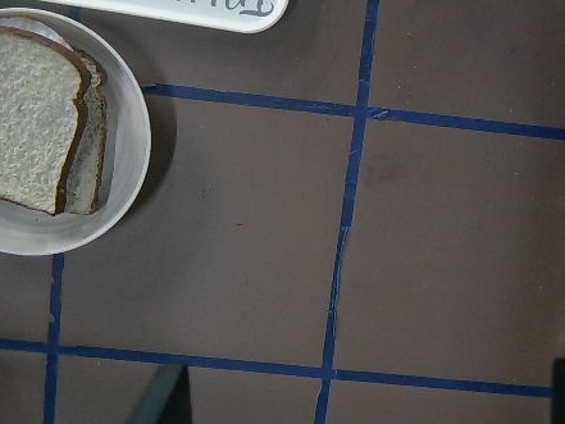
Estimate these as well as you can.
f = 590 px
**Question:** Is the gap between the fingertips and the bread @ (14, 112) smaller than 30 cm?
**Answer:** No

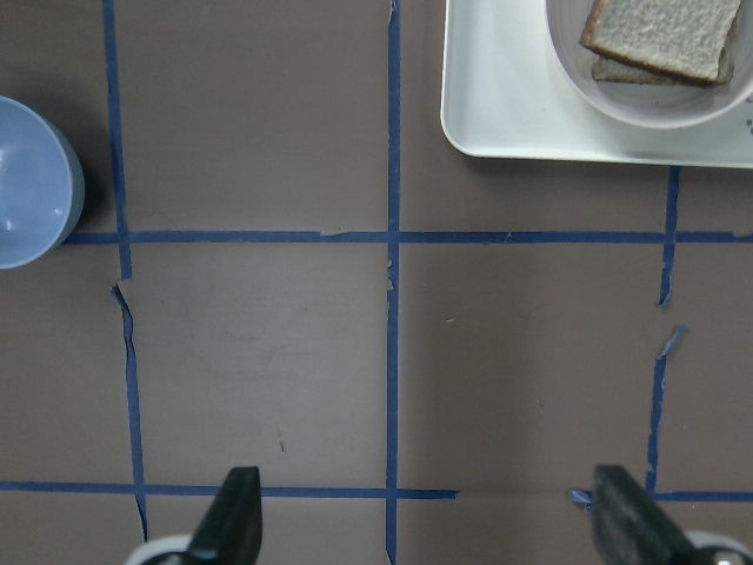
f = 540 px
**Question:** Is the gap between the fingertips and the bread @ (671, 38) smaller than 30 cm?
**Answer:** No

